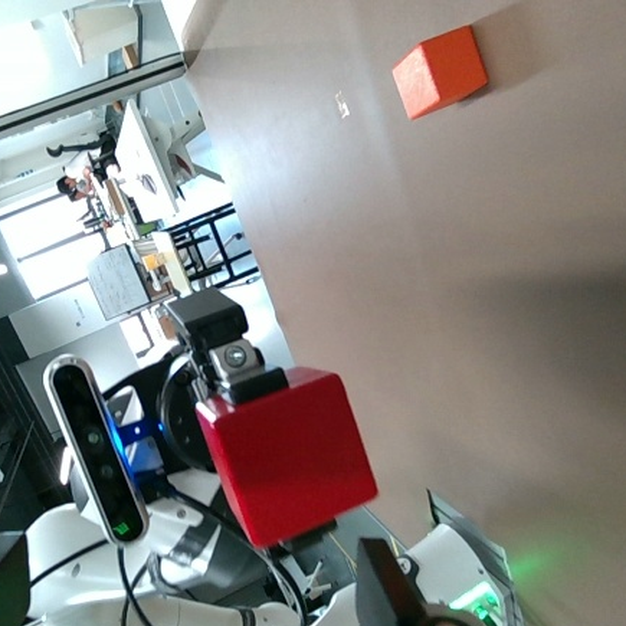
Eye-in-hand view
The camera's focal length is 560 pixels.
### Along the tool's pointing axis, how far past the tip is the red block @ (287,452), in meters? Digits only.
0.082

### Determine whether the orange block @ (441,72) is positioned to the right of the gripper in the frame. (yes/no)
yes

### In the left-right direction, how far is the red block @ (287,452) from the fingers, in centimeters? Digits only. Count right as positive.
+3.4

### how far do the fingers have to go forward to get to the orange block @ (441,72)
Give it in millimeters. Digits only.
312

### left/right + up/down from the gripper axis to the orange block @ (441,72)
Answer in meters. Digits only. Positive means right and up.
[+0.180, +0.248]

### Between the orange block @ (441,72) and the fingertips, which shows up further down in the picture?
the fingertips

